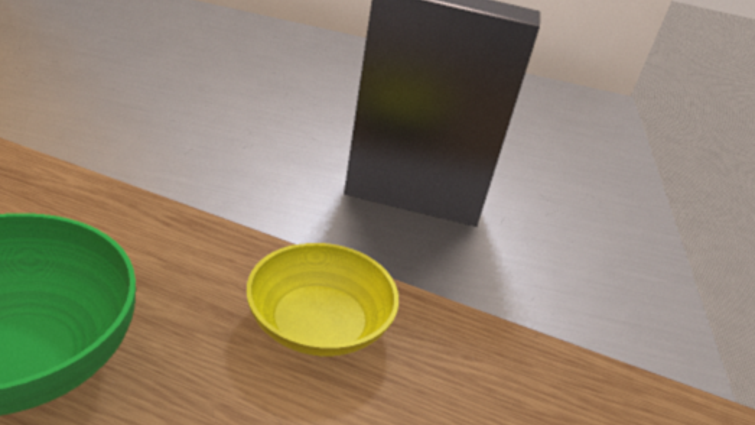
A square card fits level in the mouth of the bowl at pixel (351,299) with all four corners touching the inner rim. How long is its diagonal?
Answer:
3.3 inches
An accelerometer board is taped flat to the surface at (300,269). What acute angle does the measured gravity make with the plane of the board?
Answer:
41 degrees
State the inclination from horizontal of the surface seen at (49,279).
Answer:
41 degrees
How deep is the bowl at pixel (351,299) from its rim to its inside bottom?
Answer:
0.8 inches
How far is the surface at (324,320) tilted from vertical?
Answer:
90 degrees
